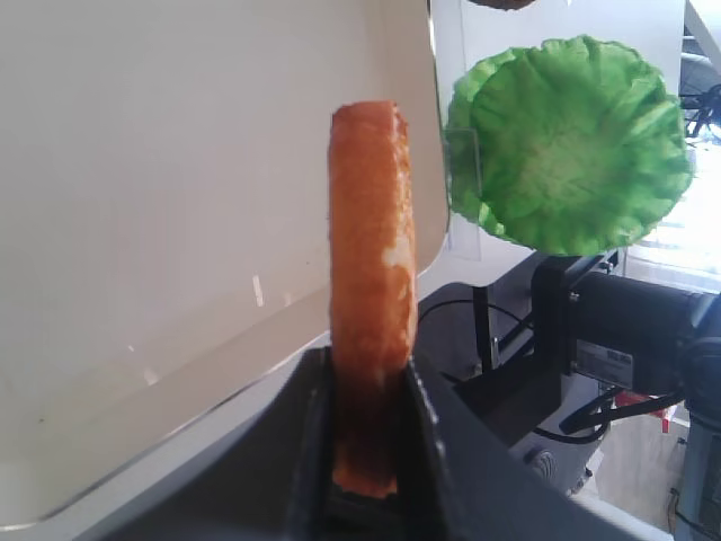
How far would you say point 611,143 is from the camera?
28.3 centimetres

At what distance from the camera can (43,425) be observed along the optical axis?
0.199 meters

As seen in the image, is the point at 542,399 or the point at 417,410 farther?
the point at 542,399

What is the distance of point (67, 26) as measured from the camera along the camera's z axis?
0.182 meters

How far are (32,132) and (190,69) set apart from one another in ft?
0.201

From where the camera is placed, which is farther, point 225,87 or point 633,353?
point 633,353

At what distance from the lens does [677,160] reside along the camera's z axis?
0.267 m

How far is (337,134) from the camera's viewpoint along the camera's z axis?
112 mm

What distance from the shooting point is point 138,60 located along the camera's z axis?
20.0cm

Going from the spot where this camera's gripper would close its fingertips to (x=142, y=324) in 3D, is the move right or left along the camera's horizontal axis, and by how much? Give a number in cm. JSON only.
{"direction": "left", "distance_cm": 8.7}

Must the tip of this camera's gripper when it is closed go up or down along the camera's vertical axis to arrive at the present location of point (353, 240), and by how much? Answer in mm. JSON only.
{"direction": "up", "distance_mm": 29}

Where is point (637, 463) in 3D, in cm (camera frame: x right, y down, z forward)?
(183.2, 145.1, 371.1)

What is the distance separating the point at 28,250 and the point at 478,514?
0.582ft

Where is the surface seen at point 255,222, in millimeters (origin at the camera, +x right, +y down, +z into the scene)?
(-48, -10, 247)

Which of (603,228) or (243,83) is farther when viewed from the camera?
(603,228)

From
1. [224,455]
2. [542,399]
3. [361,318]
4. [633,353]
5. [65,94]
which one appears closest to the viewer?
[224,455]

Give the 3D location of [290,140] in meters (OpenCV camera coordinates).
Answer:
(-0.033, -0.048, 0.252)

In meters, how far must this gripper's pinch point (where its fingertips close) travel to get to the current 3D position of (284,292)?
0.151

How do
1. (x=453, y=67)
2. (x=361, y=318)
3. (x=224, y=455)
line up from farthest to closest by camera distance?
(x=453, y=67) > (x=361, y=318) > (x=224, y=455)

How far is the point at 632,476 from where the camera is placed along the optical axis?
370.6 centimetres

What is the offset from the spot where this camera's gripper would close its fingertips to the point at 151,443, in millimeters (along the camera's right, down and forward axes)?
(-79, 45, 84)

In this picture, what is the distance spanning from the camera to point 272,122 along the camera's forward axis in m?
0.244

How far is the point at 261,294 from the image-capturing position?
0.844 feet

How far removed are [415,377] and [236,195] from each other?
158 millimetres

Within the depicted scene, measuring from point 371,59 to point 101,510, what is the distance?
233 mm

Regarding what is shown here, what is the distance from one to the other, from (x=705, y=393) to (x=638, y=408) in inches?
2.64

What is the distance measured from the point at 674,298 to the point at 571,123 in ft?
0.778
